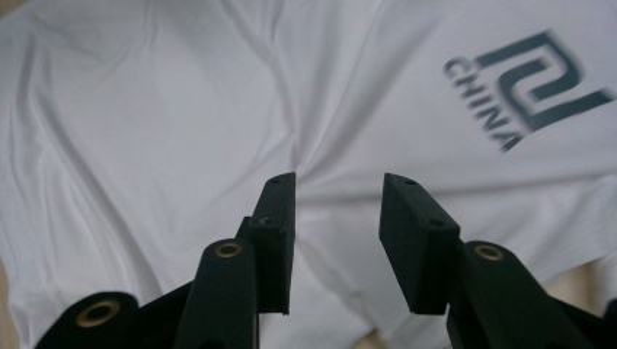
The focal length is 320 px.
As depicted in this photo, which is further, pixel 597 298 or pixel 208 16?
pixel 208 16

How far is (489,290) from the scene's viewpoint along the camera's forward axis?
58mm

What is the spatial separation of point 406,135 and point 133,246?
0.189m

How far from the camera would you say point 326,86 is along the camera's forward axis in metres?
0.225

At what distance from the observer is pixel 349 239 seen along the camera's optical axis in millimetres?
187

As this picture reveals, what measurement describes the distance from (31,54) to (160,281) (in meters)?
0.243

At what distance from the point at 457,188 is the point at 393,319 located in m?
0.084

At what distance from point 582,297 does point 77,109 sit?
13.85 inches

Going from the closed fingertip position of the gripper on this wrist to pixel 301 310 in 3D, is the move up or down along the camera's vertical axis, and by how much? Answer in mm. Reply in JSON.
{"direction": "down", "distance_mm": 70}

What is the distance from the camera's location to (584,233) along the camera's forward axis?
0.172m

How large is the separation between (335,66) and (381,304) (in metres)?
0.162

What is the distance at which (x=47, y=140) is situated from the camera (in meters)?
0.237

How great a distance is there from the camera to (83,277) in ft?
0.651

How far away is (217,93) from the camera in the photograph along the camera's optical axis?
0.770 ft

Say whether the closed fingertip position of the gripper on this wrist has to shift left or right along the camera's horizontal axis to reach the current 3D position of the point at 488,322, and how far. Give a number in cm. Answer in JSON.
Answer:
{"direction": "right", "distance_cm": 2.2}

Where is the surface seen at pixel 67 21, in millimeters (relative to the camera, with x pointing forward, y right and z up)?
(284, -218, 139)

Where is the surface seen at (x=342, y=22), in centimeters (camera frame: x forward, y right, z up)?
(24.2, 2.7, 11.6)

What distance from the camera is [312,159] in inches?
8.14

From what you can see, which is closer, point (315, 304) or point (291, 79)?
point (315, 304)

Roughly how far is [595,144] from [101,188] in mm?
315

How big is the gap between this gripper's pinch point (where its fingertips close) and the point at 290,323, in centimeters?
10.1

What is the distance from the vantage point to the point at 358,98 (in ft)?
0.715

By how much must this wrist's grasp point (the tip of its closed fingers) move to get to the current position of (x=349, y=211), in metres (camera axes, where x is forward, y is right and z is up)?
(0.080, 0.017, -0.016)

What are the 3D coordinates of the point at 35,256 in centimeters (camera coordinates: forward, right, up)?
(20.7, -18.0, -5.5)

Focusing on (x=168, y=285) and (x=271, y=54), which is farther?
(x=271, y=54)
